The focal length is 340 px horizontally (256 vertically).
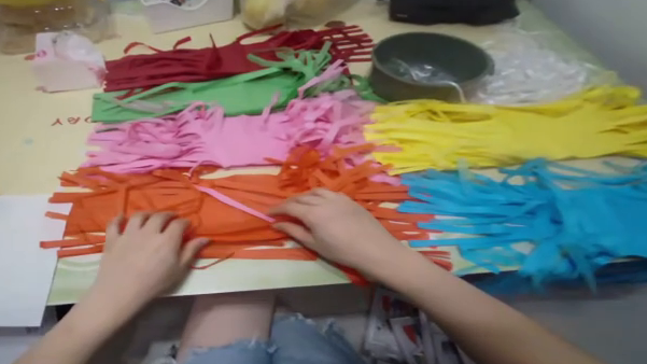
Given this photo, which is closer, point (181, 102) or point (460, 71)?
point (181, 102)

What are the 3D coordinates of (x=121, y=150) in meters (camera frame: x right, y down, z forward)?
(-0.271, -0.063, 0.427)

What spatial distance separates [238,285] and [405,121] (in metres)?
0.38

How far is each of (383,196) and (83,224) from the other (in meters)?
0.38

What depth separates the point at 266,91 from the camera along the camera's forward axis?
0.56 meters

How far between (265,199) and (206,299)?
0.24 metres

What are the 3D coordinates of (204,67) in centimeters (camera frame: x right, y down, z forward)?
(-19.1, -25.1, 55.8)

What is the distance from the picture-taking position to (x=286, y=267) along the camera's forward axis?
14.97 inches

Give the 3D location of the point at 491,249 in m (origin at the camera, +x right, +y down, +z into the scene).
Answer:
(0.184, 0.105, 0.454)

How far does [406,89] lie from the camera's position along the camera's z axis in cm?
59.1

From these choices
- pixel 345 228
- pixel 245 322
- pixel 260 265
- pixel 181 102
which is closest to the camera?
pixel 345 228

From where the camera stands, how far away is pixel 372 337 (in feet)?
3.56

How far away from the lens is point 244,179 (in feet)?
1.41

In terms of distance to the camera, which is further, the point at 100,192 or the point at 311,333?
the point at 311,333

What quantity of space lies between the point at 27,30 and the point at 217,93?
44.8cm

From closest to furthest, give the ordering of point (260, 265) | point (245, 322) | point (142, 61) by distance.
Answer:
1. point (260, 265)
2. point (245, 322)
3. point (142, 61)

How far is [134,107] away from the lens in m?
0.49

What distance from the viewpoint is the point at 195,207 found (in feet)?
1.30

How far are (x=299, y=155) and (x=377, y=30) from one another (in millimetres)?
435

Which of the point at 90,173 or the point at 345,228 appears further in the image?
the point at 90,173

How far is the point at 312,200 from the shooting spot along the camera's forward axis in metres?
0.37

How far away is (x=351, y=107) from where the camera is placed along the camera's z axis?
0.55 m

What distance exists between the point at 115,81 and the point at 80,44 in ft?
0.34
